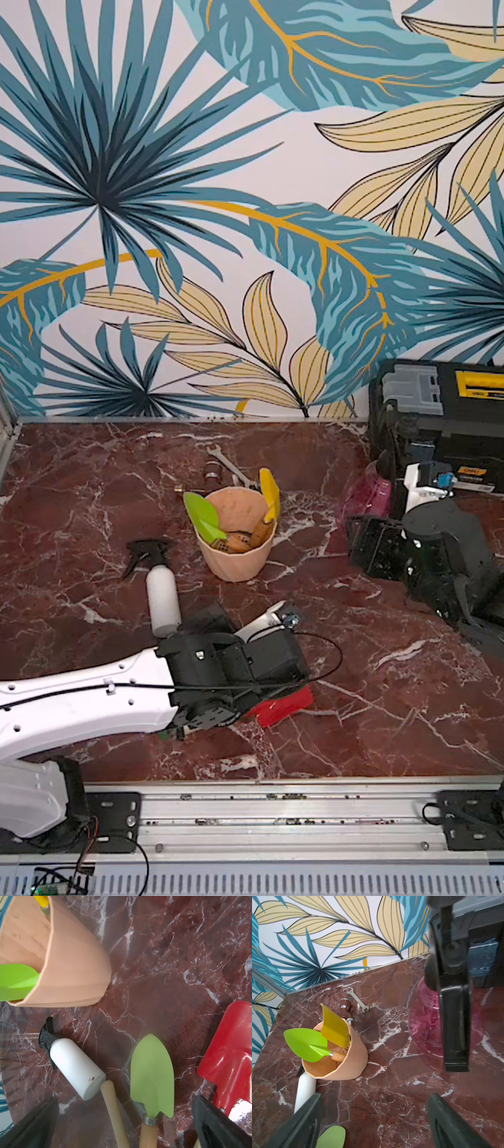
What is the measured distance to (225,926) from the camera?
0.168 meters

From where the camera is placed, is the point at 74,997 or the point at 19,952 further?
the point at 19,952

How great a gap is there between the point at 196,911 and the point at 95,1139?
372 millimetres

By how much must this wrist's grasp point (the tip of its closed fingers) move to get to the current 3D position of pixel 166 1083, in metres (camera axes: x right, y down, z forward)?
(0.053, 0.025, 0.087)

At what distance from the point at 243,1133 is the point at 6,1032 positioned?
596 mm

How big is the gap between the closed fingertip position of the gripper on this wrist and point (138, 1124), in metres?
0.155

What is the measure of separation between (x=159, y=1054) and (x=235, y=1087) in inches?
3.37

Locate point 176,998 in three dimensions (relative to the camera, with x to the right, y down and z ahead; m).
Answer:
(0.069, -0.030, 0.193)

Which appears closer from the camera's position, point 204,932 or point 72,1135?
point 204,932

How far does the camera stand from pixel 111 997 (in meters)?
0.249

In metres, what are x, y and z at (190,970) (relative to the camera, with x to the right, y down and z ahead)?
(0.084, -0.064, 0.186)

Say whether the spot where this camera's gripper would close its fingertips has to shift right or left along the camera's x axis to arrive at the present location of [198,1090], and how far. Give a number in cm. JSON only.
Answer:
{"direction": "right", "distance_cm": 9.1}

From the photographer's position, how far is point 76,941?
0.161 meters

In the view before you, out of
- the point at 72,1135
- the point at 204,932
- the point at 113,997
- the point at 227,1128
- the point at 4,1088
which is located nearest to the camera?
the point at 227,1128

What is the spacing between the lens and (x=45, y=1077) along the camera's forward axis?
339 mm

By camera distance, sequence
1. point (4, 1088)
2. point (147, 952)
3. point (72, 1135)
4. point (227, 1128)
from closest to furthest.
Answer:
point (227, 1128), point (147, 952), point (72, 1135), point (4, 1088)

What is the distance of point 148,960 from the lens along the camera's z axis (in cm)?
21.5

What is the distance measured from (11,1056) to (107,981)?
41.0 centimetres

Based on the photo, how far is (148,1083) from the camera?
207 mm

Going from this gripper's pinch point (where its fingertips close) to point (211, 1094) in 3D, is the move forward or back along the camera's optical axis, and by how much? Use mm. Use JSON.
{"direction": "forward", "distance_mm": 74}

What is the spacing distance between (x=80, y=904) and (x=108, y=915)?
0.091 metres

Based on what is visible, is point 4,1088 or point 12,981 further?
point 4,1088

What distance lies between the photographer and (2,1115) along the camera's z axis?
46.1cm

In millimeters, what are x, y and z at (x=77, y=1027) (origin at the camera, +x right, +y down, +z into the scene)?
(-99, 11, 289)

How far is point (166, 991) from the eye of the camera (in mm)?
201

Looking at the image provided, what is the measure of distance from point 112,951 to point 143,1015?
0.411 ft

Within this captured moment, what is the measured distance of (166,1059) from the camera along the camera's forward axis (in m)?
0.183
